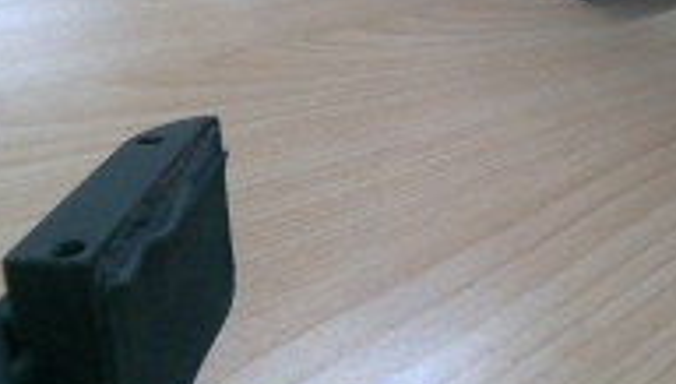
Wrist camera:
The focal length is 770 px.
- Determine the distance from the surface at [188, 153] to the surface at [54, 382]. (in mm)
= 31
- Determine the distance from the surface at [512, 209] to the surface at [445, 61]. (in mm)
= 77
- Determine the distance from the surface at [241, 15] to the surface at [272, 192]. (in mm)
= 88
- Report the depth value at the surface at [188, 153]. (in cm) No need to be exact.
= 10
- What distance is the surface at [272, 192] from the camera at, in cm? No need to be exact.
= 23
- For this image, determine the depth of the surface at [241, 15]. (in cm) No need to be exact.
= 29
